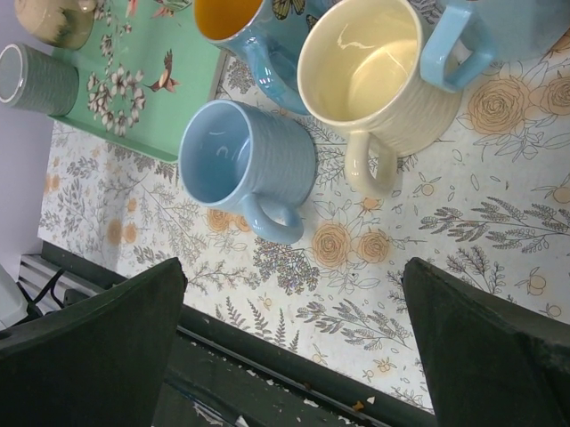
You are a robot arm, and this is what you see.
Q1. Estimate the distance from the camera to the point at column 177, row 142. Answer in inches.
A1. 19.1 in

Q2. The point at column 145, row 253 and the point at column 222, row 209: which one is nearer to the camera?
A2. The point at column 222, row 209

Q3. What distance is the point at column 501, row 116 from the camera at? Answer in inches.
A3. 10.7 in

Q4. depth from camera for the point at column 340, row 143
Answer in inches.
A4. 13.8 in

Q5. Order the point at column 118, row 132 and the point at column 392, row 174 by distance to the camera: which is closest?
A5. The point at column 392, row 174

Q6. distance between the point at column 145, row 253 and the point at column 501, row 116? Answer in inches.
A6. 17.1 in

